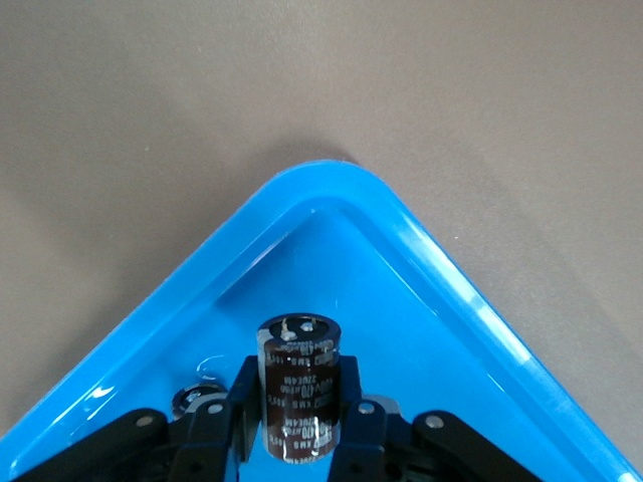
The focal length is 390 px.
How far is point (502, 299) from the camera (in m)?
0.199
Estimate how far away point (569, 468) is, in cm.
21.9
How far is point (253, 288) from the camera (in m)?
0.197
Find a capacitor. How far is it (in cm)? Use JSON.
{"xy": [297, 343], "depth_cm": 12.5}
